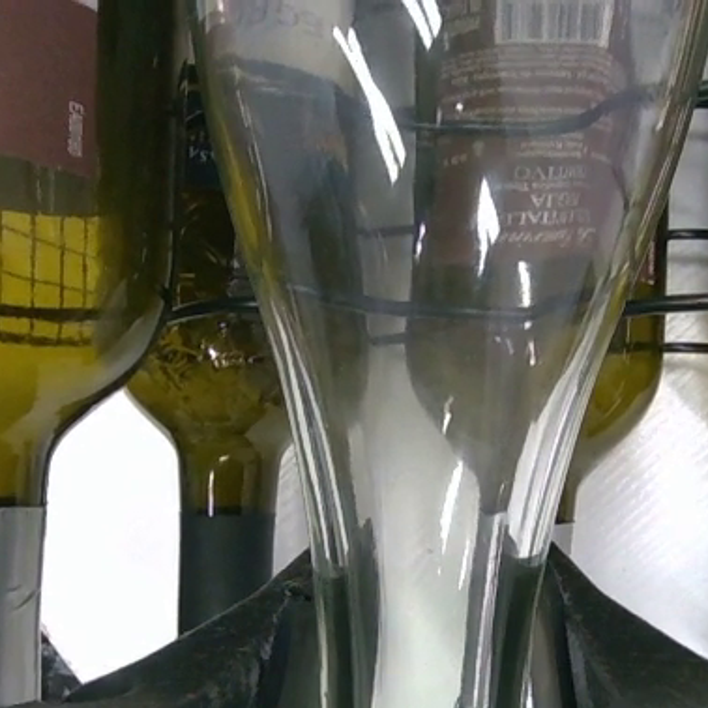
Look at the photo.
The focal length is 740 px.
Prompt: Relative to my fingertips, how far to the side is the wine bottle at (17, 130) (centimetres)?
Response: Roughly 5.9 cm left for the wine bottle at (17, 130).

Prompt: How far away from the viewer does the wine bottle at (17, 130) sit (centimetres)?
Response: 10.5 cm.

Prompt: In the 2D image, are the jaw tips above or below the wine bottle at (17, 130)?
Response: The jaw tips appear below the wine bottle at (17, 130) in the 2D image.

